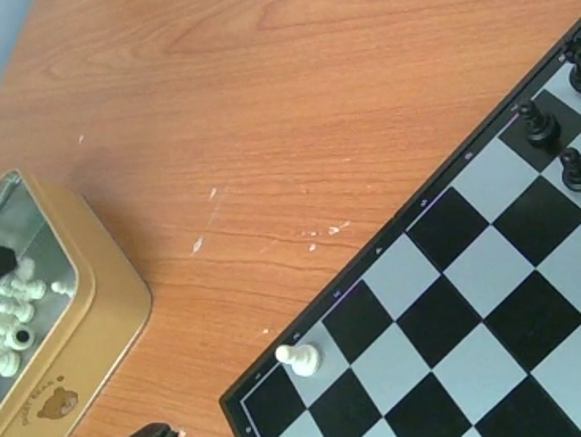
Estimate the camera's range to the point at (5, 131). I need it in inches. 27.6 in.
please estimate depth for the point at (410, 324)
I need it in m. 0.285 m.
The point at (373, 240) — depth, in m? 0.319 m.
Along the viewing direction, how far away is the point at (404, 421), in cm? 26.9 cm.
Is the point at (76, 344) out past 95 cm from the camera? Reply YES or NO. NO.
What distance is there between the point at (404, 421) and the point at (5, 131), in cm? 58.3 cm.
